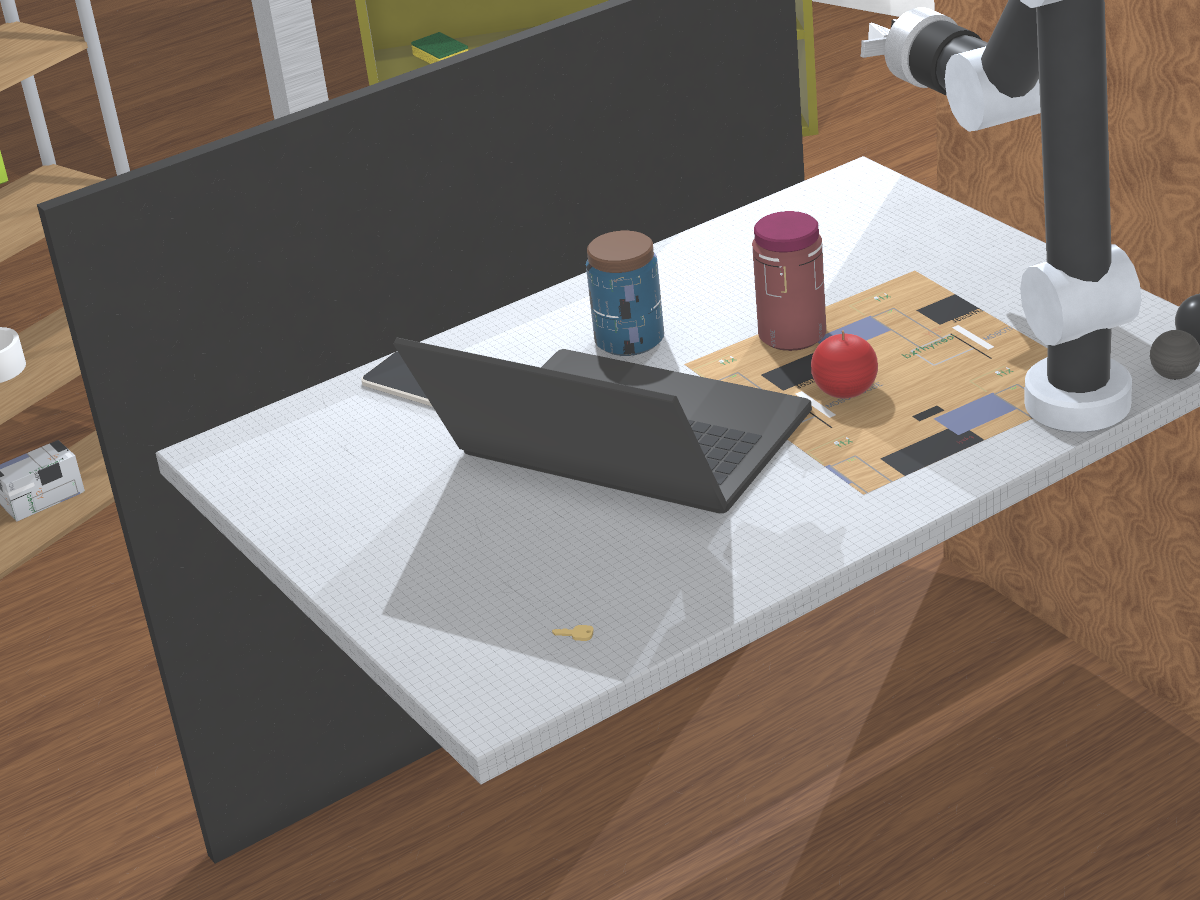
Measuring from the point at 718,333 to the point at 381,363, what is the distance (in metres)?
0.37

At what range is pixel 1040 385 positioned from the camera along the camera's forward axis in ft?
7.28

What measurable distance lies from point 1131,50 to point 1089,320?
48.5cm

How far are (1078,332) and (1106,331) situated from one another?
0.132 feet

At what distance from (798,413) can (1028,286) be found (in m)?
0.26

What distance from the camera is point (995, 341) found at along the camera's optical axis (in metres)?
2.36

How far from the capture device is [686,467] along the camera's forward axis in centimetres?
209.3

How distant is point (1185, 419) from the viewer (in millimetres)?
2648

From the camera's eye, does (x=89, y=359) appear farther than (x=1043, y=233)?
No

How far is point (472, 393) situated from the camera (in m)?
2.15

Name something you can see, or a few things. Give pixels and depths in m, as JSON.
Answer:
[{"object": "ball", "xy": [1175, 354], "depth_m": 2.236}, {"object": "key", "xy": [576, 632], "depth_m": 2.010}]

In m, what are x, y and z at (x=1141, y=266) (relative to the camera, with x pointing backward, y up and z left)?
(-2.609, 0.214, -0.633)

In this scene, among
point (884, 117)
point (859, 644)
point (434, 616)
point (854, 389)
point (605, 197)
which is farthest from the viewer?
point (884, 117)

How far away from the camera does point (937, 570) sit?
317.1cm

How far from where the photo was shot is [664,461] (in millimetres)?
2102

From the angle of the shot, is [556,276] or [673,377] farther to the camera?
[556,276]

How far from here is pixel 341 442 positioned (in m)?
2.32

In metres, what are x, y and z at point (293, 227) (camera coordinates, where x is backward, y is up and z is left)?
(-2.489, 0.248, 0.342)
